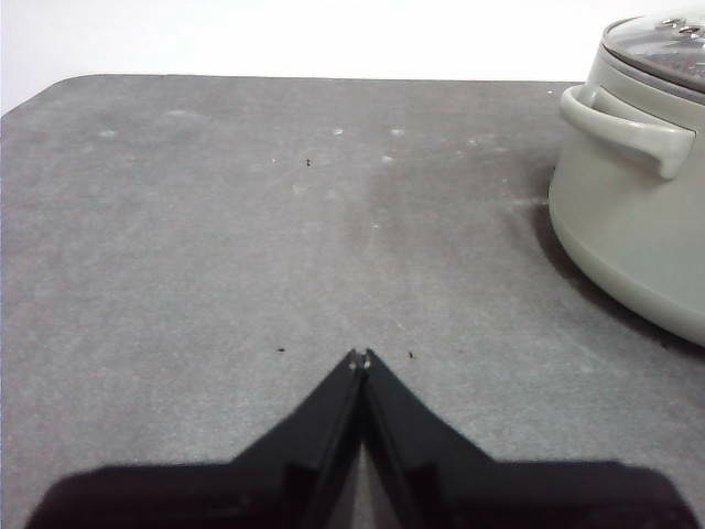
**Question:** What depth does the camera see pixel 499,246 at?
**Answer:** about 36.6 centimeters

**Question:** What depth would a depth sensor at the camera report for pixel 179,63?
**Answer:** about 68.8 centimeters

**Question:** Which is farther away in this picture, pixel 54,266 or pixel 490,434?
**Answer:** pixel 54,266

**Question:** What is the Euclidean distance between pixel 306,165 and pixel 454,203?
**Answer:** about 14.4 centimeters

